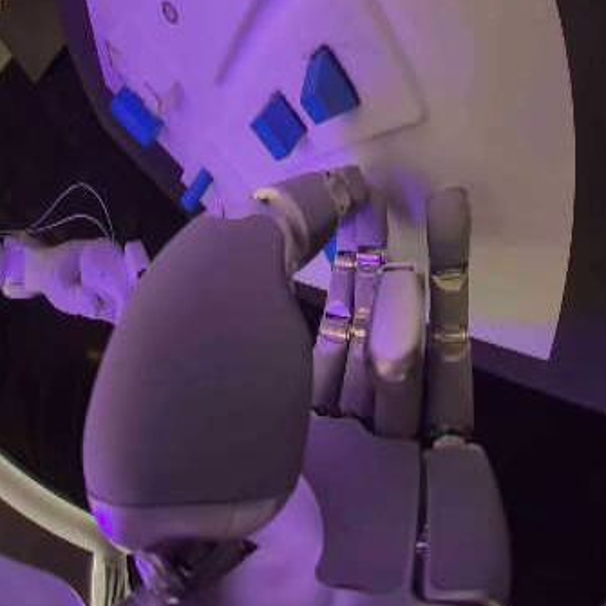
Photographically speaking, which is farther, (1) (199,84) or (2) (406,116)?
(1) (199,84)

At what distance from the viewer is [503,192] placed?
0.078m

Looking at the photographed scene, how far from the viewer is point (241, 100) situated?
0.125m

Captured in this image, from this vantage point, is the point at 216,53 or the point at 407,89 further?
the point at 216,53

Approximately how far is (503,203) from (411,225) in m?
0.056

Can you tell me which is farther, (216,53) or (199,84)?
(199,84)

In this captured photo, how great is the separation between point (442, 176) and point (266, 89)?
9.4 centimetres

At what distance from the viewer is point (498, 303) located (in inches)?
5.08

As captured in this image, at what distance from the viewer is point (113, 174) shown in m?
0.489

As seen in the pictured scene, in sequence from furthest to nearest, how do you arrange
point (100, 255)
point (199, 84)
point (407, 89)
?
1. point (100, 255)
2. point (199, 84)
3. point (407, 89)

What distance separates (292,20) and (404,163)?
2.79 inches

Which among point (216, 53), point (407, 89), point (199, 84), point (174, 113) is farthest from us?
point (174, 113)

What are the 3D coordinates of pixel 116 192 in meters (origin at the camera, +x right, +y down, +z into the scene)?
(-0.507, -0.230, 0.513)

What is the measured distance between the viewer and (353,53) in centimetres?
6.9

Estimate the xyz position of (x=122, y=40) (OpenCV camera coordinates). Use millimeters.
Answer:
(-136, -156, 107)

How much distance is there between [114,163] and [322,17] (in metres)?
0.690

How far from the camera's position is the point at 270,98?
103mm

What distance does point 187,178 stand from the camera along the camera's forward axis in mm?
305

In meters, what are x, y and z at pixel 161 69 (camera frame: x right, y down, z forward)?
(-0.107, -0.141, 0.131)

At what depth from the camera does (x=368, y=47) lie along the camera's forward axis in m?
0.064

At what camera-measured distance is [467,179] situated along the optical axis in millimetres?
86

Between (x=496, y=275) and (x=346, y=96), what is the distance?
4.46 inches

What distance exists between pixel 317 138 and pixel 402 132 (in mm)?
45
